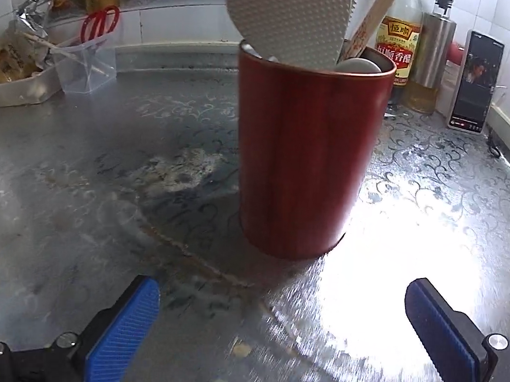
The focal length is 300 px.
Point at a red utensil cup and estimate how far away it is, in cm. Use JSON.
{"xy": [313, 156], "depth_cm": 17.0}
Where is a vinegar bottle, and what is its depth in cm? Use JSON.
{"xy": [401, 41], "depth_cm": 38.9}
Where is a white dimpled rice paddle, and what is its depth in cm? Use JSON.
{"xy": [291, 7], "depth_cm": 14.3}
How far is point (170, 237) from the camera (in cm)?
23.3
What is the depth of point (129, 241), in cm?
22.5
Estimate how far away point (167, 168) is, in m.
0.296
